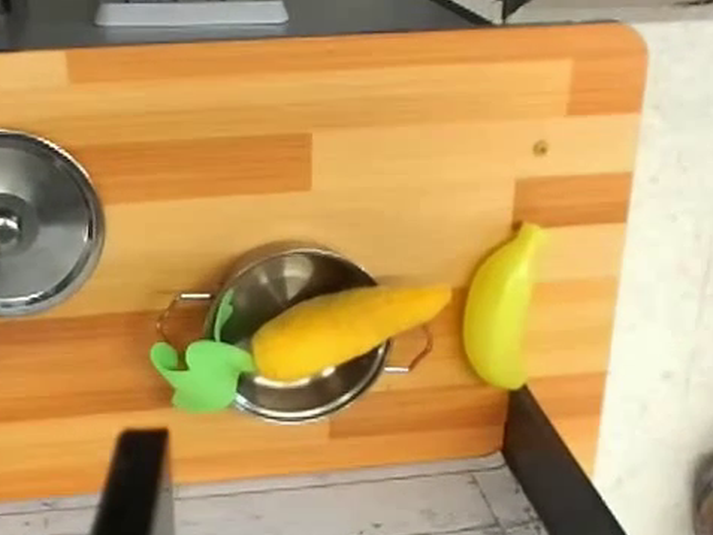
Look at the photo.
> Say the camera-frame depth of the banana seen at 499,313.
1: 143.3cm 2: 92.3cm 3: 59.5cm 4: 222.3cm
3
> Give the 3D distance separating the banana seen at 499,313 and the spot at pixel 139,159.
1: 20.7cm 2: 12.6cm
1
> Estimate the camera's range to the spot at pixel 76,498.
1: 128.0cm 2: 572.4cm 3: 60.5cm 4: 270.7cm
3
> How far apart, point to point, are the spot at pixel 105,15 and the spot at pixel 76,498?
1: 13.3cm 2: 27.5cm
2
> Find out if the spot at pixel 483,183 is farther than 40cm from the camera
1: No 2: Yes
2
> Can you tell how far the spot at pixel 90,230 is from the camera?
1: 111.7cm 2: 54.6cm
2
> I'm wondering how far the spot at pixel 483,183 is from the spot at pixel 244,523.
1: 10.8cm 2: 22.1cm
2
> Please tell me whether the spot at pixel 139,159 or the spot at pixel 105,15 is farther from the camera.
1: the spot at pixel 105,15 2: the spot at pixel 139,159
1
